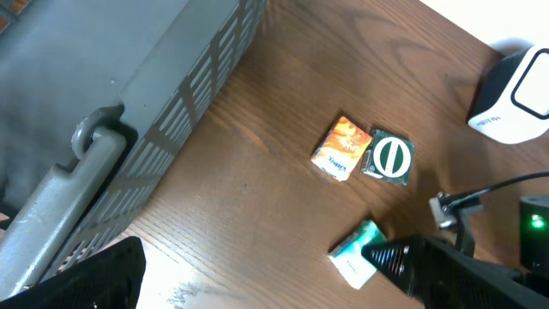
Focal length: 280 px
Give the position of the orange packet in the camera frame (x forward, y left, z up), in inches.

(14.6, -3.4, 0.3)

